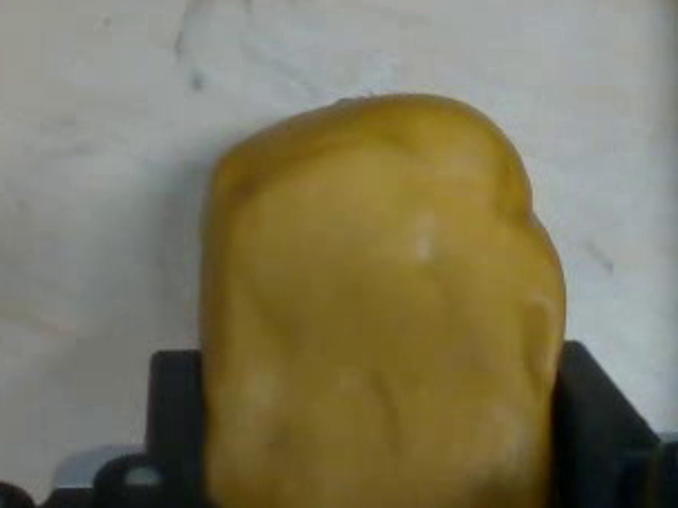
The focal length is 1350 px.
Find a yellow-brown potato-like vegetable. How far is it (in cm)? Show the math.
Position in the image: (383, 285)
Edge pixels: (204, 363), (558, 358)
Size in pixels = sqrt((558 - 204)^2 + (363 - 358)^2) = 354 px
True size ≈ 4.5 cm
Distance = focal length * true size / size in pixels = 1350 * 4.5 / 354 = 17.2 cm
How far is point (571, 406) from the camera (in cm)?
16.9
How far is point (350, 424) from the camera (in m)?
0.170
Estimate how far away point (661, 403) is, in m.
0.222
